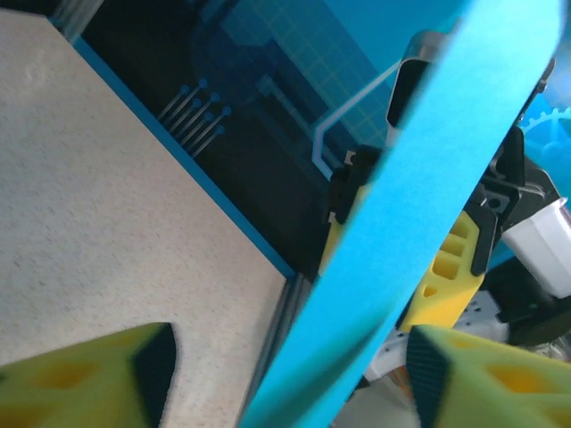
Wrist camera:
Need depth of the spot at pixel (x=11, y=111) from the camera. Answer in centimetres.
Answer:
46.9 centimetres
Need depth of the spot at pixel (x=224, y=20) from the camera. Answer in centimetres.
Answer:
67.5 centimetres
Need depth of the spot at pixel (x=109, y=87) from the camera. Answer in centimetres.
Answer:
68.4 centimetres
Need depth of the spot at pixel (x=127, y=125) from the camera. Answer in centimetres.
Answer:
65.7 centimetres
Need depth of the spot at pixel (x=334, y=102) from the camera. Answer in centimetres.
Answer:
68.9 centimetres
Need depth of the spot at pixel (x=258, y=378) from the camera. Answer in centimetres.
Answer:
53.1 centimetres
